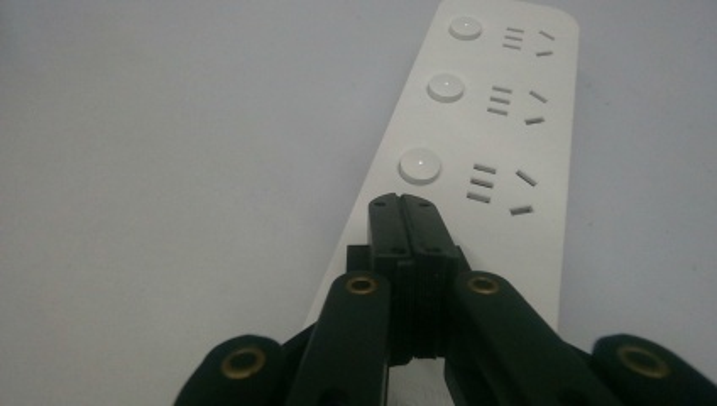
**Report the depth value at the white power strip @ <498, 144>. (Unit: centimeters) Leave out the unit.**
14.0

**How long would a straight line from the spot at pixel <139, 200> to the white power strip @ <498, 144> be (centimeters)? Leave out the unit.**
15.5

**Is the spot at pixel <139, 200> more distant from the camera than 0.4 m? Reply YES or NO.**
NO

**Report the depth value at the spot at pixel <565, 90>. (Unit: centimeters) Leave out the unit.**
15.4

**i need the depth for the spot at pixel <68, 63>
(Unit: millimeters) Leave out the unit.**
216

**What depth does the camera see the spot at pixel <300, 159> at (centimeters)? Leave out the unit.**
17.5

